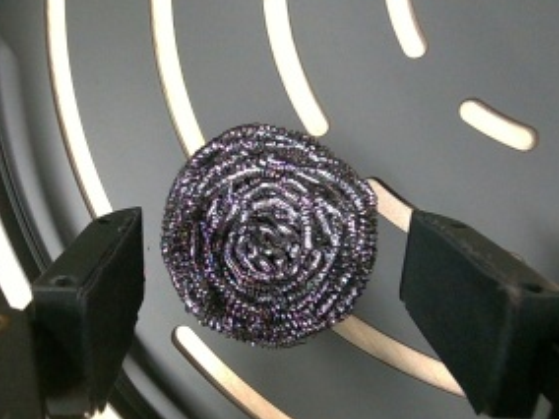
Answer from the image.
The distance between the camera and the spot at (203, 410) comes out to 0.15 m.
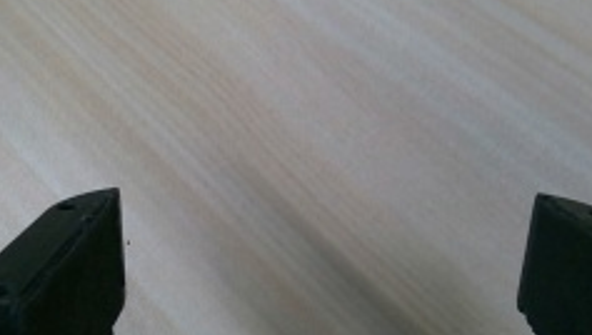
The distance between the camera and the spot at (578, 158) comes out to 0.13 m.
